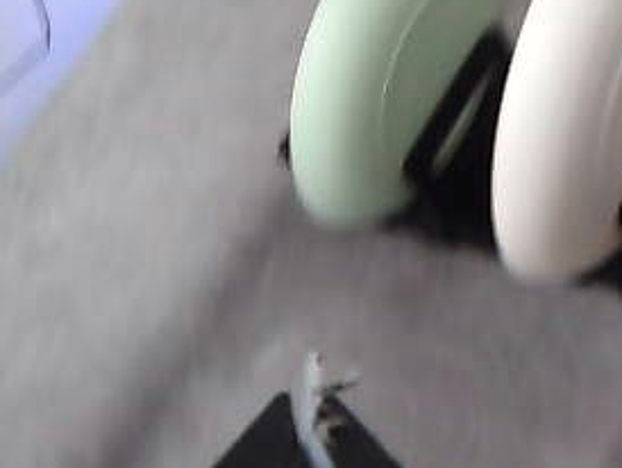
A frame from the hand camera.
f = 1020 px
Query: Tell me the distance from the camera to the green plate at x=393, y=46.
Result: Around 20.1 inches
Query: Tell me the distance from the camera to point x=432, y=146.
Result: Around 23.7 inches
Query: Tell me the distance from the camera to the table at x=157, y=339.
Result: Around 28.2 inches
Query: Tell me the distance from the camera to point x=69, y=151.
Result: Around 36.4 inches
